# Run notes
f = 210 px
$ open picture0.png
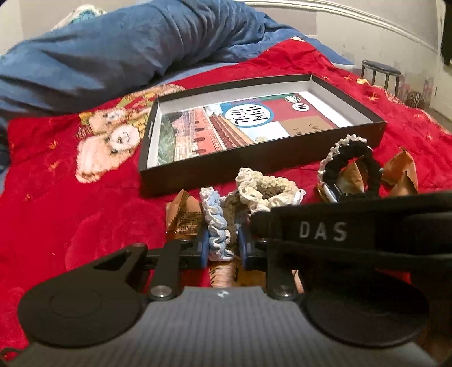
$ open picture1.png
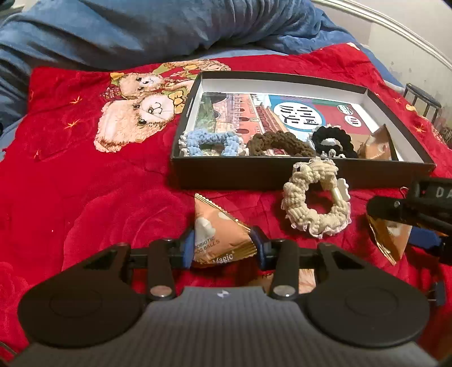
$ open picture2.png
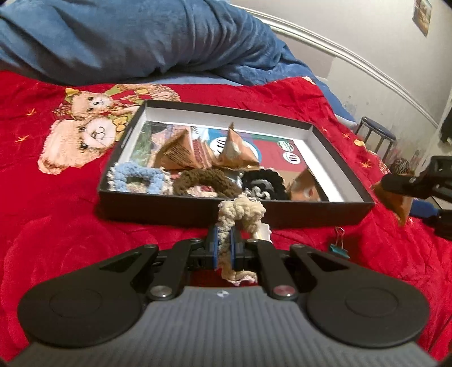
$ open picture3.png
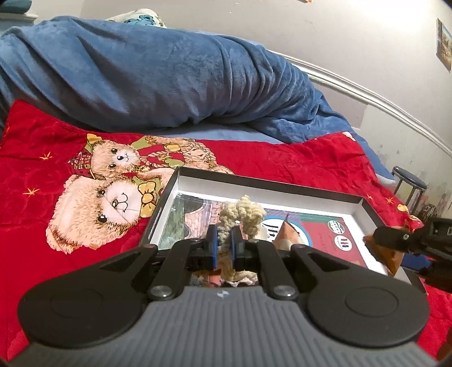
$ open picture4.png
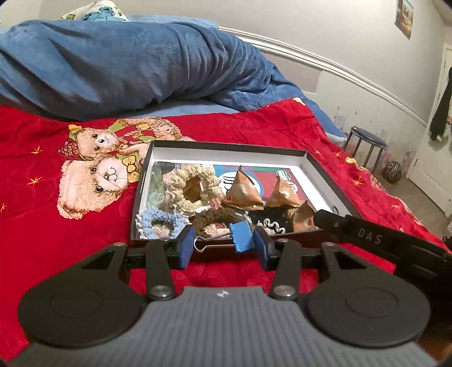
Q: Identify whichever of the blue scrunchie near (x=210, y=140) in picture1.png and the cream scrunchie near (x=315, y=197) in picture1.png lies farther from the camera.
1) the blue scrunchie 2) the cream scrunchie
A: 1)
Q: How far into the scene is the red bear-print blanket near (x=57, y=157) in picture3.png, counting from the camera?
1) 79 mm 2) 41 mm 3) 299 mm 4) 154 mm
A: 3)
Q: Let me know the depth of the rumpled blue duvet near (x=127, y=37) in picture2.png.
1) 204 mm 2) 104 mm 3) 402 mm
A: 3)
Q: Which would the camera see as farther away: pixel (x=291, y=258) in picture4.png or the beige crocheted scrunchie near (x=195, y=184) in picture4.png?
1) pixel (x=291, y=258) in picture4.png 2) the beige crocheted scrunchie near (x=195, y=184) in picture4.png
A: 2)
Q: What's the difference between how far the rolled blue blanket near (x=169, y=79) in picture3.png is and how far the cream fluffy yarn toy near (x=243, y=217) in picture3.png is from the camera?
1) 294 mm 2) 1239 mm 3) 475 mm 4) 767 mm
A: 1)
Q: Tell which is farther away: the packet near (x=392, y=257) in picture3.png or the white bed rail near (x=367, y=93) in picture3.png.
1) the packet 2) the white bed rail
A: 2)
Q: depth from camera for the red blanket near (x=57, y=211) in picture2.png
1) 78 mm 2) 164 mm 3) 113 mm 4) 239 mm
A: 2)
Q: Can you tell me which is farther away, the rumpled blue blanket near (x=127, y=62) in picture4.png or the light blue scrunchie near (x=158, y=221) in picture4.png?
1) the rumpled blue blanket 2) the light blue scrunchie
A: 1)
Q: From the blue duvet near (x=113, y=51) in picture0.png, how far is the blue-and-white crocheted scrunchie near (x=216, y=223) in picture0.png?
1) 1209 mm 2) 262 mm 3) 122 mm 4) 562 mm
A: 4)
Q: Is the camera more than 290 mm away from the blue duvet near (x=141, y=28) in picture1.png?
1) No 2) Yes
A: 2)
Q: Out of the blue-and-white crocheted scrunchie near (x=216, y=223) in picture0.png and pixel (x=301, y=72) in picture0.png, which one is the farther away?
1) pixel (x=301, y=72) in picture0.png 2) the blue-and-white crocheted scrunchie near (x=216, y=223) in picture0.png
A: 1)
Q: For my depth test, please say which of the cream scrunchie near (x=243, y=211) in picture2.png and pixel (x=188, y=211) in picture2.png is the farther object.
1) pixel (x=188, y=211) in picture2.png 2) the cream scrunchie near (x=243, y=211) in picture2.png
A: 1)
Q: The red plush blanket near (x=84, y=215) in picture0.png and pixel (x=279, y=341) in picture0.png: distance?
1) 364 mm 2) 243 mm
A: 2)
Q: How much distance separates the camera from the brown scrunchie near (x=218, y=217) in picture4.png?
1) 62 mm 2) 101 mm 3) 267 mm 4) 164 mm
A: 3)
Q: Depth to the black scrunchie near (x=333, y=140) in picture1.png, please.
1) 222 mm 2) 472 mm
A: 1)
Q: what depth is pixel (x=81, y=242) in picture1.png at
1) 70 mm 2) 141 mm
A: 2)
